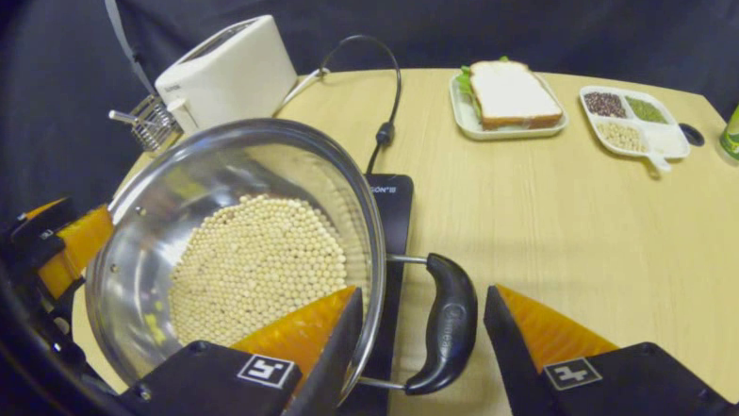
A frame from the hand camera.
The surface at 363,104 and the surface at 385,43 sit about twenty-one centimetres from each other.
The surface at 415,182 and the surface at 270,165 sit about sixteen centimetres from each other.
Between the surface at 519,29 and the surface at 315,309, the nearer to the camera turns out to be the surface at 315,309.
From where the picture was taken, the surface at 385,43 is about fifty-three centimetres away.
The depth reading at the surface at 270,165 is twenty-five centimetres.
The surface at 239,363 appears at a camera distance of eight centimetres.
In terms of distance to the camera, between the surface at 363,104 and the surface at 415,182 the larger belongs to the surface at 363,104.
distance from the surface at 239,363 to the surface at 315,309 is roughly six centimetres
